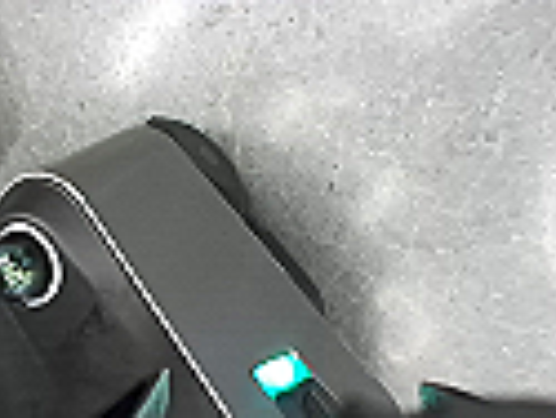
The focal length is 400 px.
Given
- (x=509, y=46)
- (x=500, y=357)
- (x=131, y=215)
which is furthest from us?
(x=500, y=357)

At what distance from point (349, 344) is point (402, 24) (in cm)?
35.7

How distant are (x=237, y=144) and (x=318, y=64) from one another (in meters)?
0.13

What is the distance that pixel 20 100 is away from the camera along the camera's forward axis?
1.783 feet

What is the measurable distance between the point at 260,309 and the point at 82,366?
11.7cm

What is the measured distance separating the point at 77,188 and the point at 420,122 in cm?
33.7

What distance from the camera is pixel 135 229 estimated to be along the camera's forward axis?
0.779 feet

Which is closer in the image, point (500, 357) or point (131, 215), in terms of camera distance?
point (131, 215)

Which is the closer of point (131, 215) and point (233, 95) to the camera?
point (131, 215)

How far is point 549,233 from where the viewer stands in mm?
420

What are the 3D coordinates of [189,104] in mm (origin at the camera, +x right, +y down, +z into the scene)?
(-109, -128, 483)

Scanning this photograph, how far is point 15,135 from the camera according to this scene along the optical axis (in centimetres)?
55.9

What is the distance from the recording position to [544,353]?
1.449ft

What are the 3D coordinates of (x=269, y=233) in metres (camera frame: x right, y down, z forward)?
(-0.012, 0.030, 0.485)

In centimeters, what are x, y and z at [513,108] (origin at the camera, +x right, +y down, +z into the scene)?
(22.3, -9.6, 40.5)

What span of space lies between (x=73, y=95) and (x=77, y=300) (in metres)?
0.39

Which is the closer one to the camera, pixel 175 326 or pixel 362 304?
pixel 175 326

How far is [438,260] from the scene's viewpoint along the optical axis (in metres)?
0.45

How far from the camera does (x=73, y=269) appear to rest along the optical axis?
223 millimetres

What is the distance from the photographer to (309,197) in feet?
1.54

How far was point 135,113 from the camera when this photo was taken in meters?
0.50

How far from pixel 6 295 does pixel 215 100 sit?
322 millimetres

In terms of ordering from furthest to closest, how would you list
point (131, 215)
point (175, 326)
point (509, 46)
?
point (509, 46) → point (131, 215) → point (175, 326)
